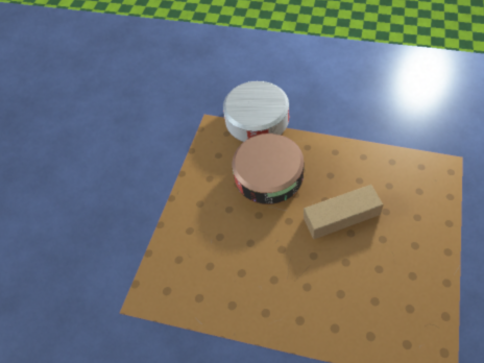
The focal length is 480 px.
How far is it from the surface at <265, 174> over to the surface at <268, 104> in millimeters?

~107 mm.

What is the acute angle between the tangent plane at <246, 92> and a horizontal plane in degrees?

~0 degrees.

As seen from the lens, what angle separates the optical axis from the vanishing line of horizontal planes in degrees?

~57 degrees.

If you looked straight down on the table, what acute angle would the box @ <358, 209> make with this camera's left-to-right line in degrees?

~18 degrees.

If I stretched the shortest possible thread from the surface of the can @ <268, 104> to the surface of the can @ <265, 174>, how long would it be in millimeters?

~6 mm.

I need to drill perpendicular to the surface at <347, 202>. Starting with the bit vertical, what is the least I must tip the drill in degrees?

~0 degrees.

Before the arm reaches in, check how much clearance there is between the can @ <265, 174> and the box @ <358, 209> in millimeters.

~29 mm.

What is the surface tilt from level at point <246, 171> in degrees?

~0 degrees.

